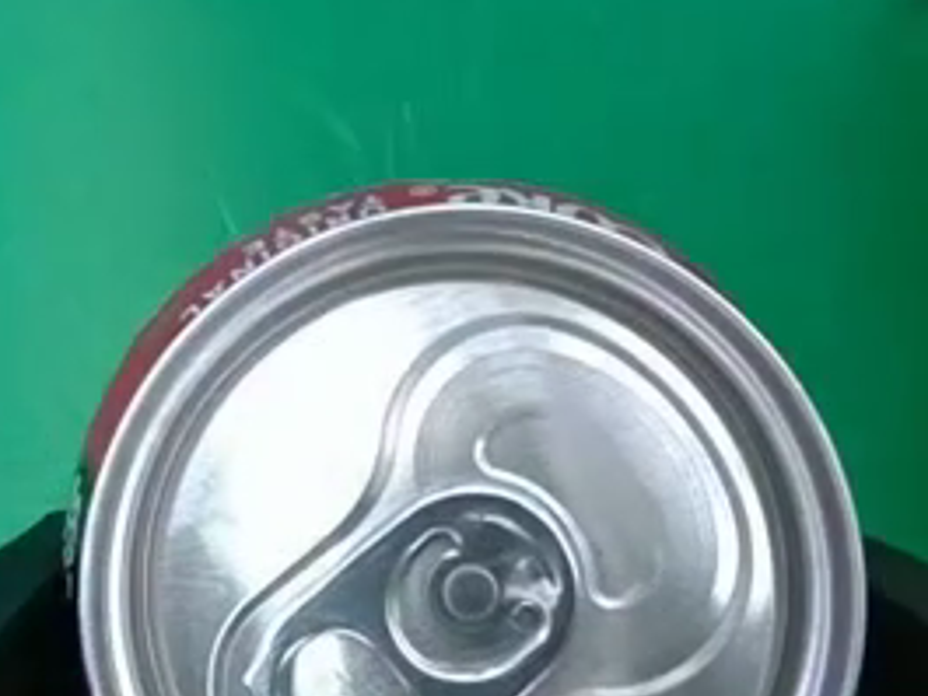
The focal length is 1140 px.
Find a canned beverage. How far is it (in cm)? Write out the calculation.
Position in the image: (471, 550)
Endpoints: (78, 584), (859, 584)
Span in the image = 859 - 78 = 781 px
Actual span ≈ 5.7 cm
Depth = focal length · actual span / span in the image = 1140 · 5.7 / 781 = 8.3 cm
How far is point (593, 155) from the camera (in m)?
0.225
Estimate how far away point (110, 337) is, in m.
0.221
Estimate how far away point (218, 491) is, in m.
0.083
